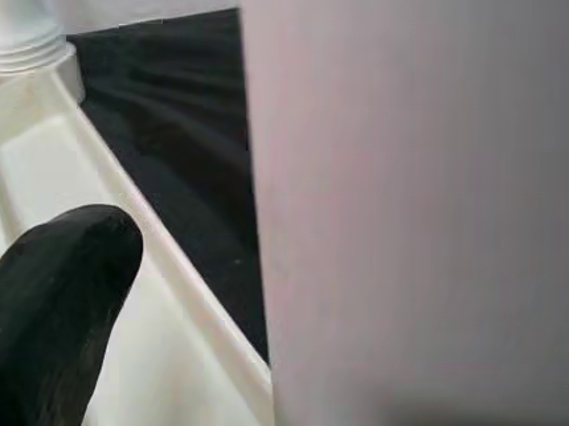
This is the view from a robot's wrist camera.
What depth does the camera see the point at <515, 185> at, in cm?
4.5 cm
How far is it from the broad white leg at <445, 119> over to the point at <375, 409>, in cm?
3.8 cm
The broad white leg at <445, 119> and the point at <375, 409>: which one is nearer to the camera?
the broad white leg at <445, 119>
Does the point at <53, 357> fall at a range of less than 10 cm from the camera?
yes
